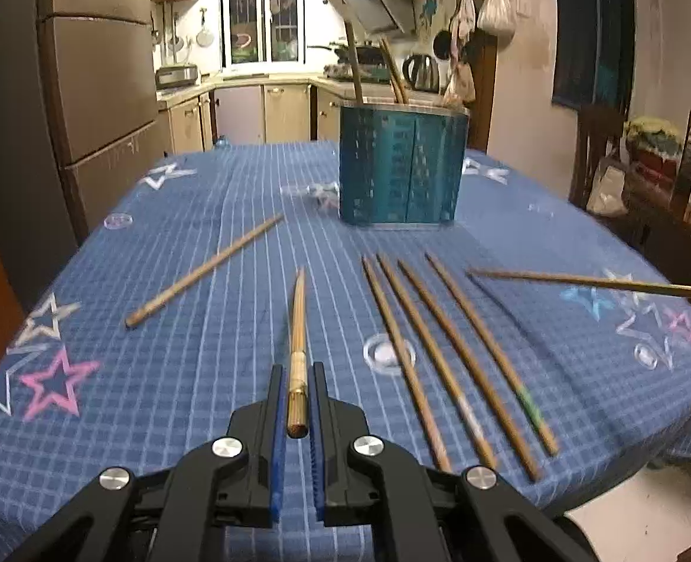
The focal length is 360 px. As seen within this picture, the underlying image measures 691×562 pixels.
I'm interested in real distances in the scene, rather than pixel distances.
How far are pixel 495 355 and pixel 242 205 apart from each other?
1.187 feet

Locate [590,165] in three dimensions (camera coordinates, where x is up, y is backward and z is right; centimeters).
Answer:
(60.3, -151.6, 131.1)

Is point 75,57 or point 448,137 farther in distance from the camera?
point 75,57

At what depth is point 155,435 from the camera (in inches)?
7.03

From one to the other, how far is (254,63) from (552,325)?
3543 mm

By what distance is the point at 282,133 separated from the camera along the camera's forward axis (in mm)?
2864

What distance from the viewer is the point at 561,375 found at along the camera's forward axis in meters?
0.236

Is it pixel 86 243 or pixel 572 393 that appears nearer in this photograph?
pixel 572 393

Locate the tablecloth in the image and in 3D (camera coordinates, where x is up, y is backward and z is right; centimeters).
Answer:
(178, 373), at (-6.3, -22.2, -11.2)

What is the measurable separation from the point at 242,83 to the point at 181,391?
298.6 cm

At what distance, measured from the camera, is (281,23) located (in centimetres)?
281.8

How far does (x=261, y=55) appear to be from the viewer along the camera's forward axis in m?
2.940

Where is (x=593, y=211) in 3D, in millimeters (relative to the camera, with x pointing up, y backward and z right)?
(367, -1559, 1318)

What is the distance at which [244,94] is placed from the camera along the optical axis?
2.625 m

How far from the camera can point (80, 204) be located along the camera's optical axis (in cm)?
63.8

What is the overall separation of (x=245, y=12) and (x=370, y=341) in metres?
3.647

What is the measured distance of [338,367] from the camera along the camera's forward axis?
23.9cm

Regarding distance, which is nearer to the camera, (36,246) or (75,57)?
(75,57)
